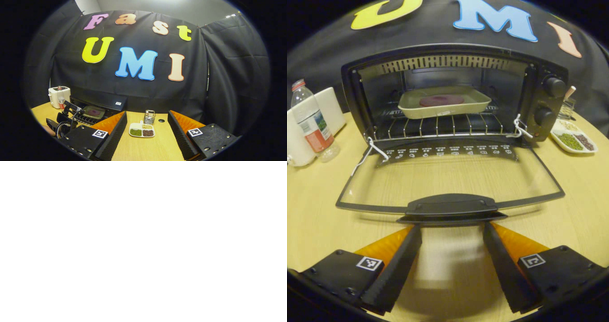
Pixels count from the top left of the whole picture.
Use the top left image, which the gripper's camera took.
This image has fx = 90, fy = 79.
**Question:** Does the spot at pixel column 150, row 19 appear closer to the camera than the spot at pixel column 112, row 137 in this picture? (yes/no)
**Answer:** no

**Question:** How far apart are the spot at pixel column 190, row 79 and the spot at pixel column 204, row 32 in real space, point to point?
**Answer:** 77.0 cm

**Question:** what is distance between the spot at pixel column 214, row 67 and the spot at pixel column 150, row 19
**Answer:** 90.7 cm

**Question:** Give the depth of the spot at pixel column 190, row 79 relative to the camera.
**Answer:** 71.1 cm

**Question:** Camera distance of the spot at pixel column 204, row 32?
**Answer:** 66.4 cm

